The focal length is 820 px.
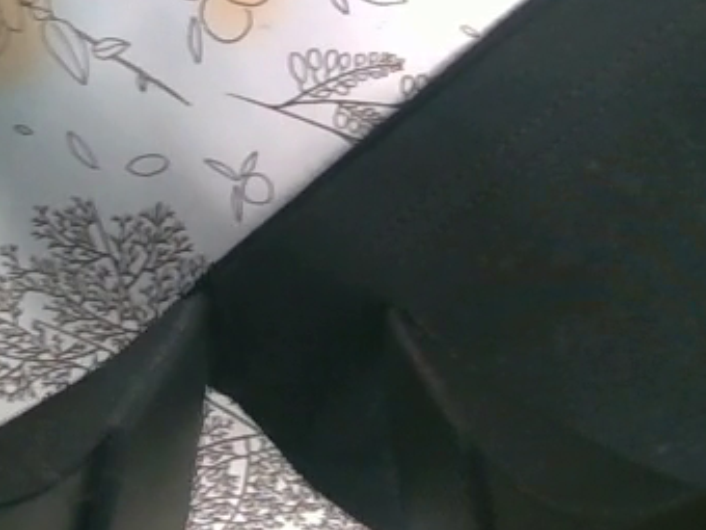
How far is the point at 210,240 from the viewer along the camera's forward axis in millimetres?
148

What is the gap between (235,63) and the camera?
0.446 ft

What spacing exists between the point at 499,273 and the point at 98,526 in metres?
0.093

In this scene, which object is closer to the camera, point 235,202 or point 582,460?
point 582,460

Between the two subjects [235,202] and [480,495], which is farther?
[235,202]

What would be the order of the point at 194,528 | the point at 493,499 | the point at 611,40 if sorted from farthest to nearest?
1. the point at 194,528
2. the point at 611,40
3. the point at 493,499

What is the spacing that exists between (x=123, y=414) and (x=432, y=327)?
0.074m

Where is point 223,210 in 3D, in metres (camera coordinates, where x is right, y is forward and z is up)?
(-0.024, 0.146, 0.010)

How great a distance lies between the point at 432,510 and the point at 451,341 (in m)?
0.063

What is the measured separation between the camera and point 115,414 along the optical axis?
3.62 inches

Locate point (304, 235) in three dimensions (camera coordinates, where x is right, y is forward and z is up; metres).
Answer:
(-0.009, 0.147, 0.005)

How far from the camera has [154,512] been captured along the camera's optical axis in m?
0.099

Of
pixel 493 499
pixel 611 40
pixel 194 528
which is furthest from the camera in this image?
pixel 194 528

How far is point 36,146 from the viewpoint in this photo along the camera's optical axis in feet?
0.467

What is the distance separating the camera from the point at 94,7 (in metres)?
0.133

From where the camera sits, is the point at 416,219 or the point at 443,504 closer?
the point at 443,504

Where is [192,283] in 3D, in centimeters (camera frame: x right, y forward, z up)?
(-3.0, 15.2, -0.3)

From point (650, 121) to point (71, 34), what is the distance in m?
0.099

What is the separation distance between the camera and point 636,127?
138 millimetres

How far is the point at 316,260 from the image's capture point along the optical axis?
0.149 m

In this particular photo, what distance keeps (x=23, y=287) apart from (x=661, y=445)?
0.127m

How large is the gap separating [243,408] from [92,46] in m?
0.074

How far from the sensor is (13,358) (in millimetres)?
159
